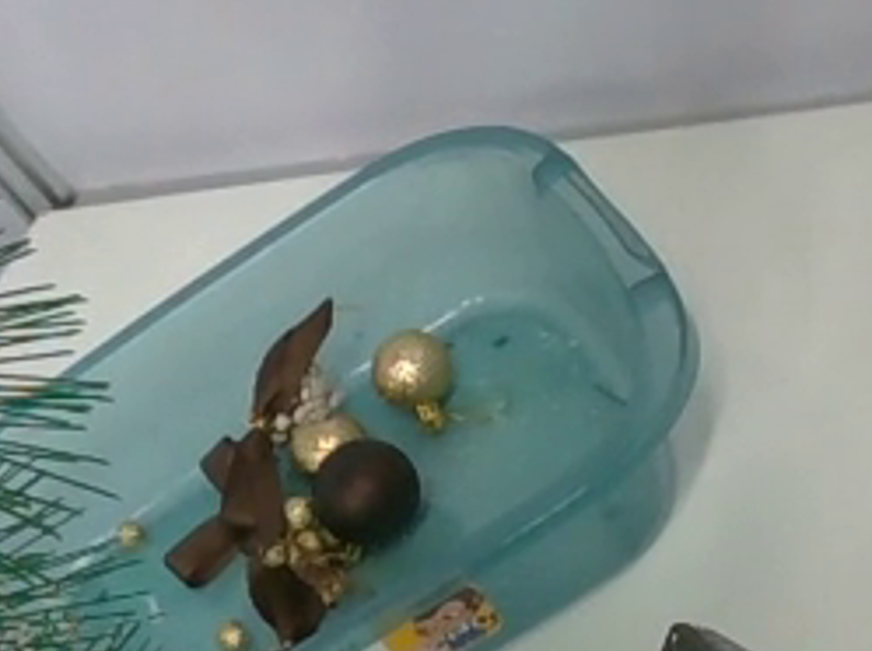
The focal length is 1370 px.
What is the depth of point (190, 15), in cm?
79.0
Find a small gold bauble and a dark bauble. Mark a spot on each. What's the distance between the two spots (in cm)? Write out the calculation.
Small gold bauble: at (313, 442), depth: about 62.5 cm
Dark bauble: at (369, 481), depth: about 58.3 cm
Offset across the image: about 3.0 cm
Depth offset = 62.5 - 58.3 = 4.2 cm
Distance = sqrt(offset across the image^2 + depth offset^2) = sqrt(3.0^2 + 4.2^2) = 5.2 cm
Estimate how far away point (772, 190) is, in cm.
62.0
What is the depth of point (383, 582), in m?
0.595
